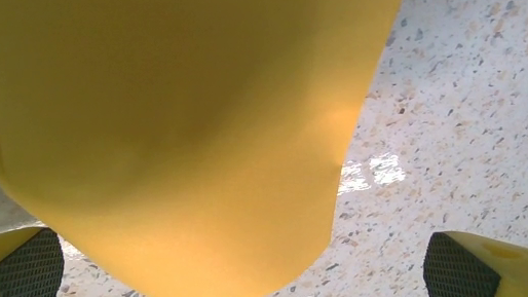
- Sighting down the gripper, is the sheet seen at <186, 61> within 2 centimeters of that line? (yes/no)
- no
